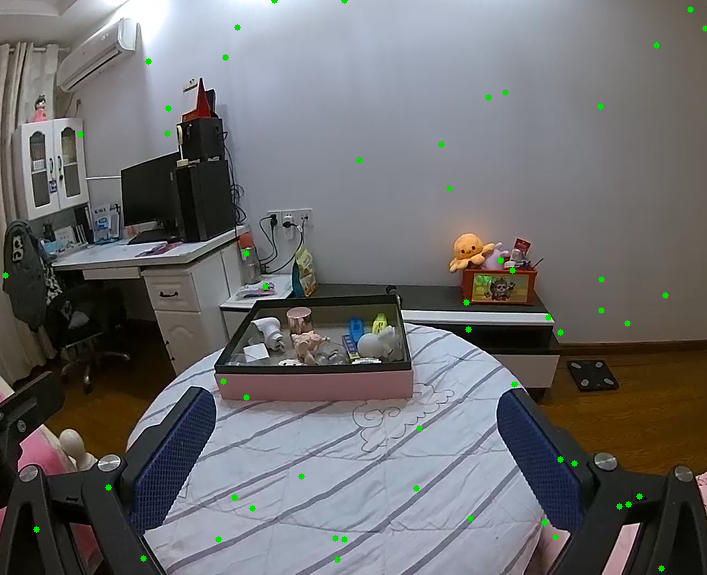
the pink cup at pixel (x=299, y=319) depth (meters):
0.59
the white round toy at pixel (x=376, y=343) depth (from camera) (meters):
0.51
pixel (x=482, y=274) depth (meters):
1.36
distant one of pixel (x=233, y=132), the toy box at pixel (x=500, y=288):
pixel (x=233, y=132)
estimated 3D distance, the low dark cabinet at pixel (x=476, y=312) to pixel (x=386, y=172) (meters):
0.75
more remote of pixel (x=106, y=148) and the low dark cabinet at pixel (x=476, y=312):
pixel (x=106, y=148)
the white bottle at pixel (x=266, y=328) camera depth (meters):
0.57
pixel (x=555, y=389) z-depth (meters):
1.36
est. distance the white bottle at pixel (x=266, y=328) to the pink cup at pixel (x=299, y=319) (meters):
0.06
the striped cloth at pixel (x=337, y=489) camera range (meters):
0.31
